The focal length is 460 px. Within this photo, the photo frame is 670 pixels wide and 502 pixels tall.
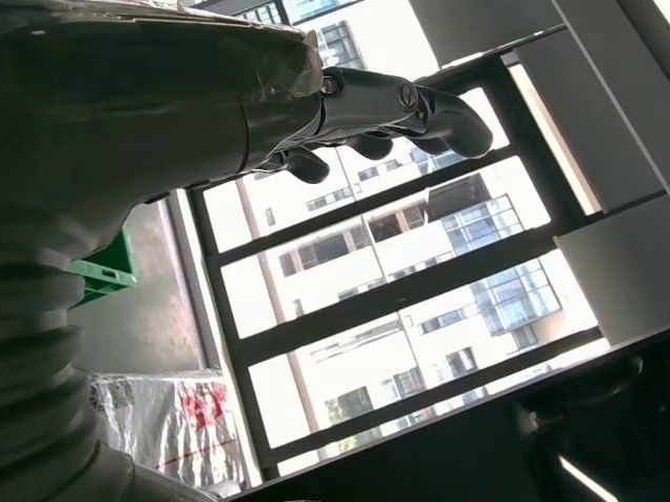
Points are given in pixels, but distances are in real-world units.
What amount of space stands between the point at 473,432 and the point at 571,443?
7.7 cm

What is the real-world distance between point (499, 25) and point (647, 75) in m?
1.010

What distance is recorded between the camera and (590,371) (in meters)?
0.357

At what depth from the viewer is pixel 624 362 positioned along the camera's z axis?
35.3cm

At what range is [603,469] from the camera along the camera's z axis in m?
0.336

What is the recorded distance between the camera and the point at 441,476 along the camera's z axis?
1.182ft

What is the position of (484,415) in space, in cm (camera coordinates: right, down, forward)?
(12.4, 13.7, 36.6)

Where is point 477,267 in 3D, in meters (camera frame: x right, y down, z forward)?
(0.893, 0.101, 2.760)

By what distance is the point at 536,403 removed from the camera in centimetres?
36.0

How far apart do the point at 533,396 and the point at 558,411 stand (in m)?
0.022

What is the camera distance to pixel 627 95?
249.6 cm

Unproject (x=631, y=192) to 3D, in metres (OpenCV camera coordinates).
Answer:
(1.754, -0.344, 2.516)

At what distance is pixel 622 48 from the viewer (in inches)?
100.98

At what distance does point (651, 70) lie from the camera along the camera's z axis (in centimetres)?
249.4

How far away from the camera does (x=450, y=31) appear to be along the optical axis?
307.8cm
